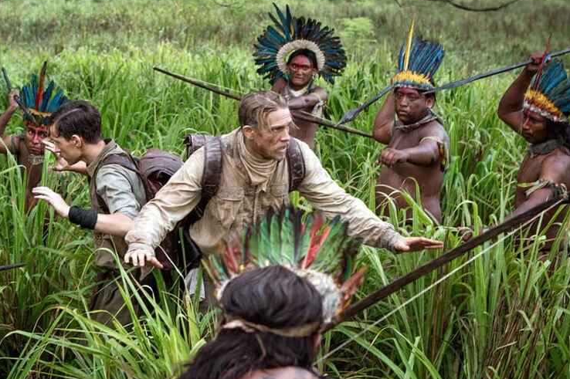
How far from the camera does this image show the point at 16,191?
14.0 feet

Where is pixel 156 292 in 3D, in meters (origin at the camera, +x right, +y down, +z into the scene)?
(-0.57, 0.46, 3.67)

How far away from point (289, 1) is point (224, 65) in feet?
33.8

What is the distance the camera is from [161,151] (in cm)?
377

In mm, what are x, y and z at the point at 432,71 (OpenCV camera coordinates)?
(822, -657, 4707)

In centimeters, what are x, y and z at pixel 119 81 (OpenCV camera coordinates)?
(-136, -89, 682)

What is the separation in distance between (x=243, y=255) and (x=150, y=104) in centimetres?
456

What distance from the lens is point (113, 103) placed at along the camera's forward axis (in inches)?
246

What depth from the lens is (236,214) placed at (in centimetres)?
337

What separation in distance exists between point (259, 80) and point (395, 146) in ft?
10.2

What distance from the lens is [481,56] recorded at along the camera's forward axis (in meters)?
13.9

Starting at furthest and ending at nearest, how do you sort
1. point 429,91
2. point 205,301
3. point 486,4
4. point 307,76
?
point 486,4 → point 307,76 → point 429,91 → point 205,301

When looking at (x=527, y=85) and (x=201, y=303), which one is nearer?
(x=201, y=303)

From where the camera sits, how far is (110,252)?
335 centimetres

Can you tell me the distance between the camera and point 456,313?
11.1 ft

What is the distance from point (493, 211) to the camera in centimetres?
500

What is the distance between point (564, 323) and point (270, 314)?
173 cm

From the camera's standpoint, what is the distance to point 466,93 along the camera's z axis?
7.10 meters

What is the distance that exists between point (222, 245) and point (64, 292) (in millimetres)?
1421

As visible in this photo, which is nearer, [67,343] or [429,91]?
[67,343]

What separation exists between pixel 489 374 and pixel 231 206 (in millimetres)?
1176

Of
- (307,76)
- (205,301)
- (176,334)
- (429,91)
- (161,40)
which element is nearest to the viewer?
(176,334)

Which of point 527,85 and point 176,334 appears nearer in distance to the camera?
point 176,334
